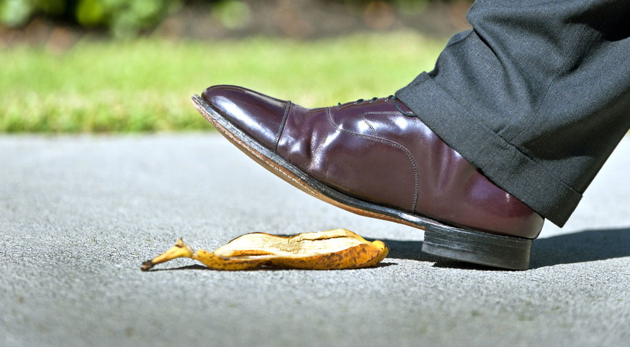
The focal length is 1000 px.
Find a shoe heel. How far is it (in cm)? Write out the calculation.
Location: (477, 246)
Edges: (424, 237), (529, 255)
Apparent size = √((529 − 424)² + (255 − 237)²) = 107 px
Actual size ≈ 8.2 cm
Depth = focal length × actual size / apparent size = 1000 × 8.2 / 107 = 76.6 cm
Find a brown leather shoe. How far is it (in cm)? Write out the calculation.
Location: (379, 171)
Edges: (195, 96), (535, 237)
Apparent size = √((535 − 195)² + (237 − 96)²) = 368 px
Actual size ≈ 28.9 cm
Depth = focal length × actual size / apparent size = 1000 × 28.9 / 368 = 78.5 cm
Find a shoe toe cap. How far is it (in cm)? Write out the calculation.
Location: (248, 111)
Edges: (206, 89), (280, 128)
Apparent size = √((280 − 206)² + (128 − 89)²) = 84 px
Actual size ≈ 6.7 cm
Depth = focal length × actual size / apparent size = 1000 × 6.7 / 84 = 79.8 cm
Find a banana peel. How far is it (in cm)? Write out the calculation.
Location: (284, 251)
Edges: (142, 264), (388, 249)
Apparent size = √((388 − 142)² + (264 − 249)²) = 246 px
Actual size ≈ 18.6 cm
Depth = focal length × actual size / apparent size = 1000 × 18.6 / 246 = 75.6 cm
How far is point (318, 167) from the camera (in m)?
0.79
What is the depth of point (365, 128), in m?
0.79
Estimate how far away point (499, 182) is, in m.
0.77
